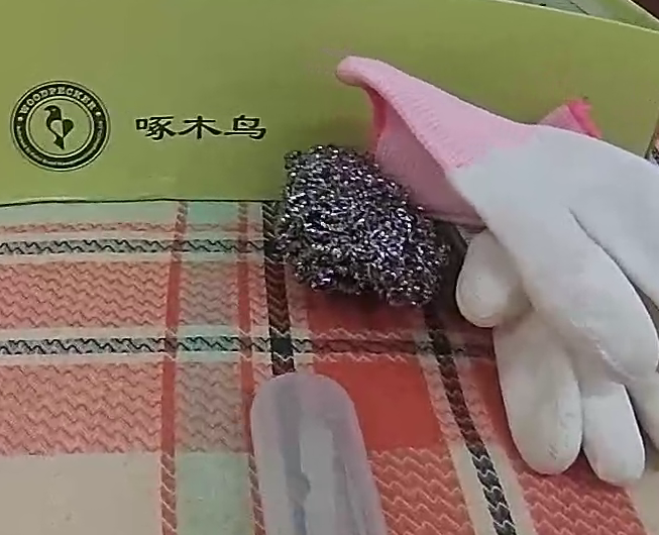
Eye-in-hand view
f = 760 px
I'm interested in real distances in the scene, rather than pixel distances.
Any idea how far pixel column 498, row 3 is from pixel column 48, row 346? Reply in plain English. -> distance from pixel column 498, row 3 to pixel column 48, row 346 is roughly 18.2 cm
Work out how far pixel column 219, row 488 is from the camera's viewpoint. Reply in plain English. -> Pixel column 219, row 488 has a depth from the camera of 17.8 cm.
How far into the scene is pixel column 52, row 434, counting from the camera? Reply in plain English. -> In camera coordinates, pixel column 52, row 434 has a depth of 18.6 cm.
Is pixel column 498, row 3 at less than 35 cm from the camera? Reply YES or NO. -> YES
From the camera's point of view, is pixel column 297, row 479 or pixel column 138, row 212 farther away? Reply in plain English. -> Of pixel column 138, row 212 and pixel column 297, row 479, the camera is farther from pixel column 138, row 212.
Distance of pixel column 398, row 424 from camera < 30 cm? Reply YES or NO. -> YES
From where this photo was taken, how far away is pixel column 48, row 346? Reply in plain English. -> The camera is separated from pixel column 48, row 346 by 21.2 cm.
